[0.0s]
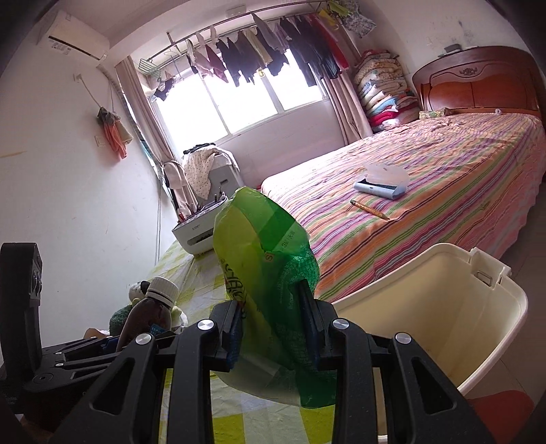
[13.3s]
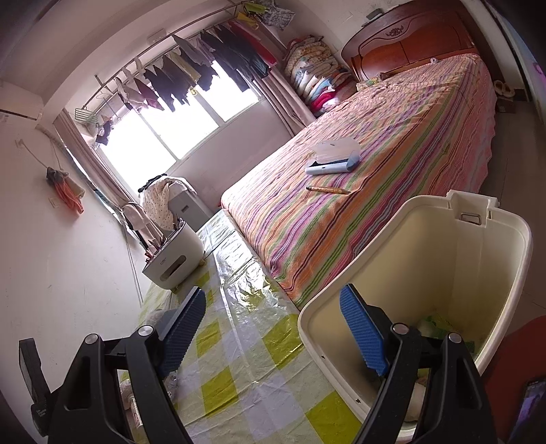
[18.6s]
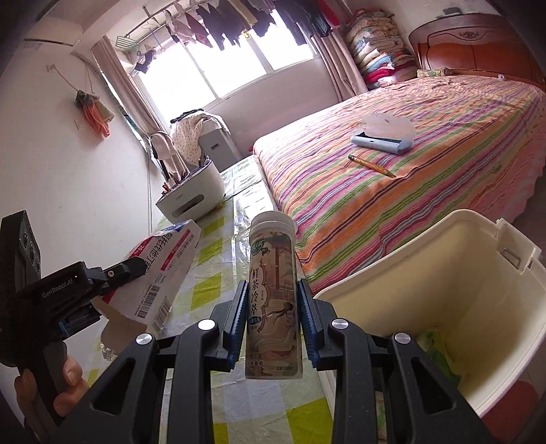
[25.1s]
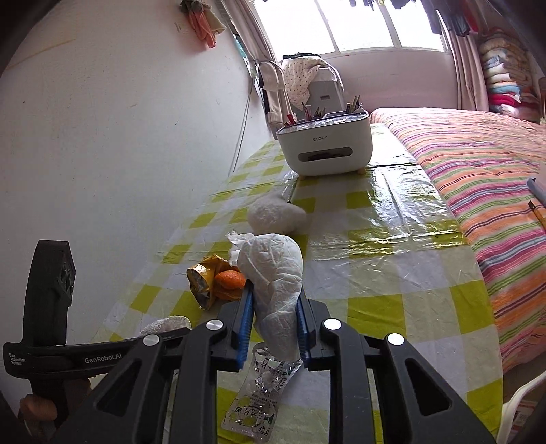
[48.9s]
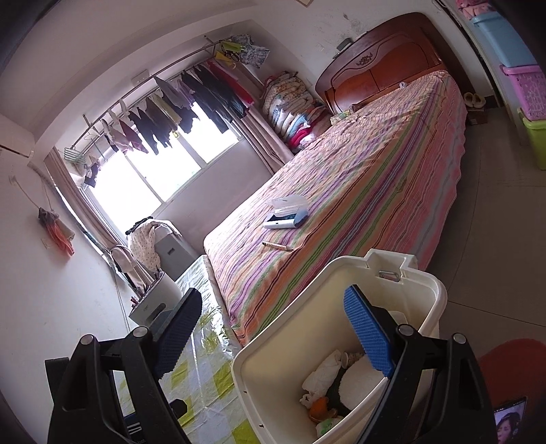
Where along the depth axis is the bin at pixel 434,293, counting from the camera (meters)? 0.144
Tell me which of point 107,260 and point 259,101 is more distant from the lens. point 259,101
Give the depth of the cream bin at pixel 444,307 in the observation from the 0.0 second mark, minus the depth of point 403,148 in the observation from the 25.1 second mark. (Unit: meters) -0.238
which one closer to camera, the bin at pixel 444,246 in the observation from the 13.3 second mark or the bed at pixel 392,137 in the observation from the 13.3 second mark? bin
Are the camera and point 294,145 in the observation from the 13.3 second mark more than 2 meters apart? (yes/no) No
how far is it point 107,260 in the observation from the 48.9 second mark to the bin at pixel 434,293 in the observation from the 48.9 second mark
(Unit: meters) 2.075
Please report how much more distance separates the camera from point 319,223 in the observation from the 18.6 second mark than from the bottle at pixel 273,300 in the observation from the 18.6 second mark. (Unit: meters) 0.203
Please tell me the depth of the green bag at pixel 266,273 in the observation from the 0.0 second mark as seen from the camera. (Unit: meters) 0.102
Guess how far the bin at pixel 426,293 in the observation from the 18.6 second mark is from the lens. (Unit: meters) 0.184
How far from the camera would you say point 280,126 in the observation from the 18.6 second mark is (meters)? 2.468
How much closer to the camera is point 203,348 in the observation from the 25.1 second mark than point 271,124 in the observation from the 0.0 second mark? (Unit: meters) 2.496
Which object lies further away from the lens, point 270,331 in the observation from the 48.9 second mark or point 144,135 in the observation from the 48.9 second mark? point 144,135 in the observation from the 48.9 second mark
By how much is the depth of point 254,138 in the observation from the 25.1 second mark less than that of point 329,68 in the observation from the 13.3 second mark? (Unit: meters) 0.658
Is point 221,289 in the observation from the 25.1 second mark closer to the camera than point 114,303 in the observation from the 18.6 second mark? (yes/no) No
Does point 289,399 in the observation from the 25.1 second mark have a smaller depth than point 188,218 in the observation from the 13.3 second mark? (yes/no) Yes
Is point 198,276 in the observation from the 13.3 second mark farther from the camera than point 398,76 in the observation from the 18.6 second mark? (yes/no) No
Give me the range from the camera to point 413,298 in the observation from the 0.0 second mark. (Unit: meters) 0.222
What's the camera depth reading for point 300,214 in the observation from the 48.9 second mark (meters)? 0.461
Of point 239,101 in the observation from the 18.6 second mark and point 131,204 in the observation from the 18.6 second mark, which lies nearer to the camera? point 131,204 in the observation from the 18.6 second mark
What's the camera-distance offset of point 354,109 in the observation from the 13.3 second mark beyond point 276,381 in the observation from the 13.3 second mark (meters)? 0.852
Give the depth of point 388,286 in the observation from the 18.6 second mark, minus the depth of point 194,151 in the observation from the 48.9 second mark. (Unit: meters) -2.528
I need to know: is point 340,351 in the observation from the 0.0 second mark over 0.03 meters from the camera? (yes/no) Yes
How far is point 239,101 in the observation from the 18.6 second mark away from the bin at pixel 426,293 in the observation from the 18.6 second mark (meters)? 2.767
